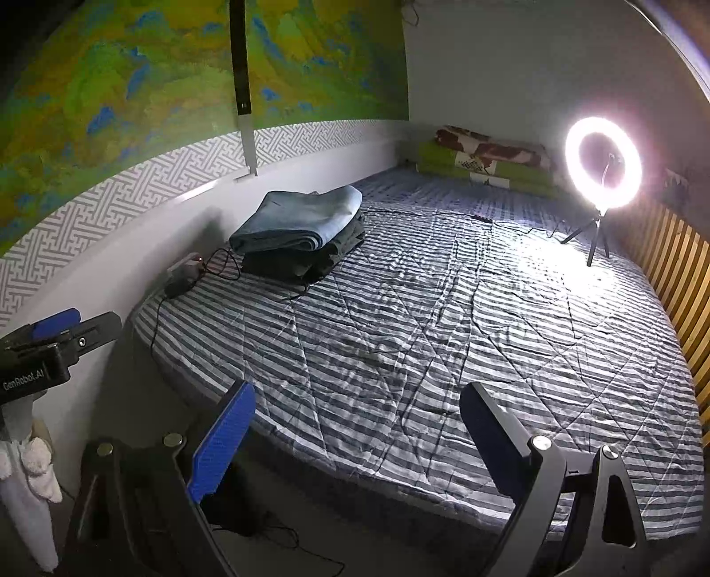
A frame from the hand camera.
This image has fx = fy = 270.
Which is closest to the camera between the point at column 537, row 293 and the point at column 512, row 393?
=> The point at column 512, row 393.
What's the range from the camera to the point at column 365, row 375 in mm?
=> Approx. 396 millimeters.
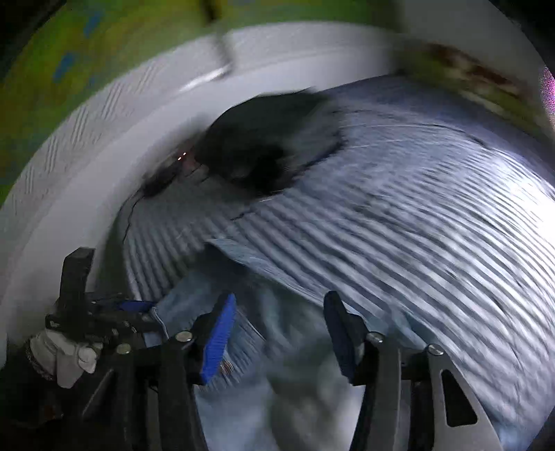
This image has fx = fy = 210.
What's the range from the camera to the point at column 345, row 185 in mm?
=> Approx. 389 millimeters.
